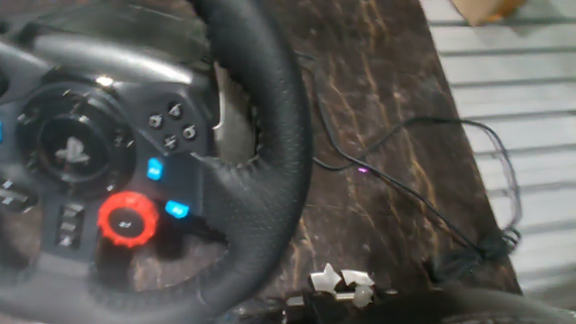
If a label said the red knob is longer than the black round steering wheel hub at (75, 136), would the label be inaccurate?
Yes
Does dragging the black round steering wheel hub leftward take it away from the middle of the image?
Yes
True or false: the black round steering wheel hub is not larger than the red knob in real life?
False
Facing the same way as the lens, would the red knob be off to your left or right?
Left
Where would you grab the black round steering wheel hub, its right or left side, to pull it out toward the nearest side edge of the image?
Left
